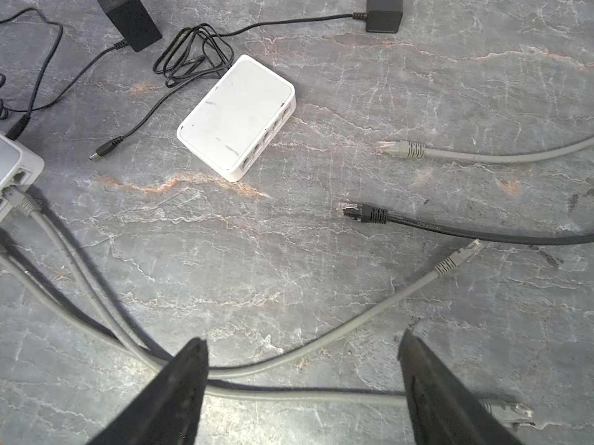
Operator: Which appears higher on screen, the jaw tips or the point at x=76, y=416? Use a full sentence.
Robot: The jaw tips are higher in the photo.
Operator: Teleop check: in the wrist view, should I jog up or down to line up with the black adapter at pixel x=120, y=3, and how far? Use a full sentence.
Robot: In the gripper's frame, the black adapter at pixel x=120, y=3 sits relative to its pointing line, up or down, at 12.2 centimetres up.
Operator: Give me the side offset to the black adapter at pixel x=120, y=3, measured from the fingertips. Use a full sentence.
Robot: Measured sideways from the fingers, the position of the black adapter at pixel x=120, y=3 is 17.5 centimetres left.
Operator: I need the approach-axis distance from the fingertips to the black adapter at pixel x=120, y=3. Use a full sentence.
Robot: Along the gripper's pointing direction, the black adapter at pixel x=120, y=3 lies ahead of the fingertips by 25.8 centimetres.
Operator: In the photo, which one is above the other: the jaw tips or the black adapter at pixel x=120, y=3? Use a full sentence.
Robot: The black adapter at pixel x=120, y=3 appears above the jaw tips in the photo.
